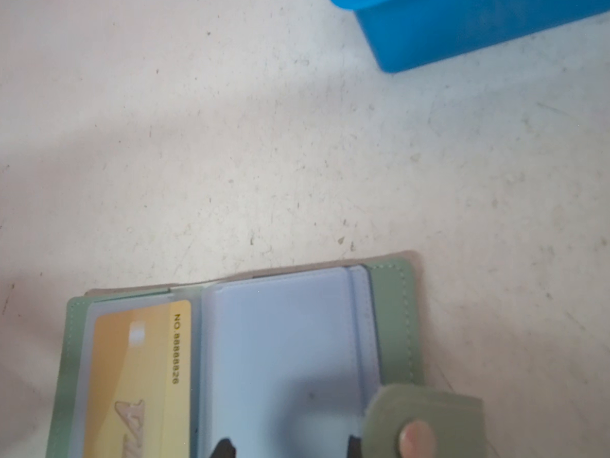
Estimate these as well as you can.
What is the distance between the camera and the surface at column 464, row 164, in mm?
119 mm

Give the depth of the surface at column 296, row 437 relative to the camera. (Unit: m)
0.103 m

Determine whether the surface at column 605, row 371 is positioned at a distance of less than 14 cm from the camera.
Yes

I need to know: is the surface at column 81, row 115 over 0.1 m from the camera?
Yes

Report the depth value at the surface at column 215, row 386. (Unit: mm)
117 mm

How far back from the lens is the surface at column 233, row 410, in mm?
112 mm

